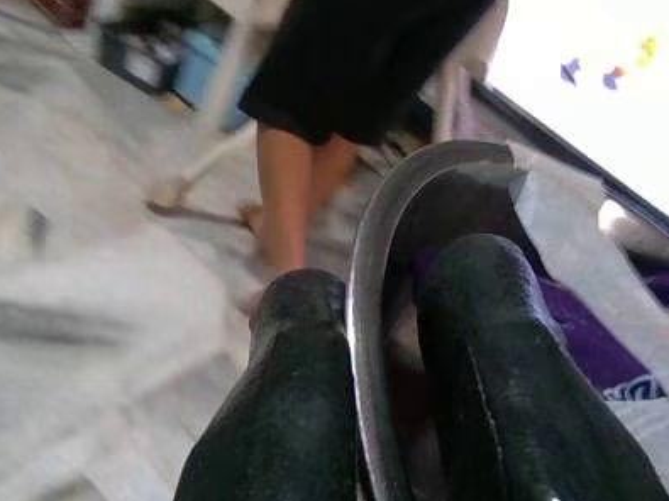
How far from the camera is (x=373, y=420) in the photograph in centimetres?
7.6

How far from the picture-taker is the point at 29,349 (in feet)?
3.27

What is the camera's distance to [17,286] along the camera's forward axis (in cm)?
106.9

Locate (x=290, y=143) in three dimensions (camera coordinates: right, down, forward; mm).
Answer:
(-68, -167, 1078)

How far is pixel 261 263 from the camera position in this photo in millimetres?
1356

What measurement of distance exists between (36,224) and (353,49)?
61.7 centimetres

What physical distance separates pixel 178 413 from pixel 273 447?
1.02m

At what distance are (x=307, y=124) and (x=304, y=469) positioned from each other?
1.02 m

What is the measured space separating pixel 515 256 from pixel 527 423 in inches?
1.27

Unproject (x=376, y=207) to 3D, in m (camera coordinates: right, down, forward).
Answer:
(0.007, -0.007, 0.119)

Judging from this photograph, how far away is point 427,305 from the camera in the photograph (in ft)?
0.27

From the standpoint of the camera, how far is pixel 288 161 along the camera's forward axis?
1086mm

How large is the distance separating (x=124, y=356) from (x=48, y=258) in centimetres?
22.3

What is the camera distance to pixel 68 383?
3.238 ft

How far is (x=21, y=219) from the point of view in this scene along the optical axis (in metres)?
1.17

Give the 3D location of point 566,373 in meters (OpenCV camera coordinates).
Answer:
(0.022, 0.012, 0.066)

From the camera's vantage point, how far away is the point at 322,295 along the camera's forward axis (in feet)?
0.31

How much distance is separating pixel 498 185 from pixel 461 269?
58 mm
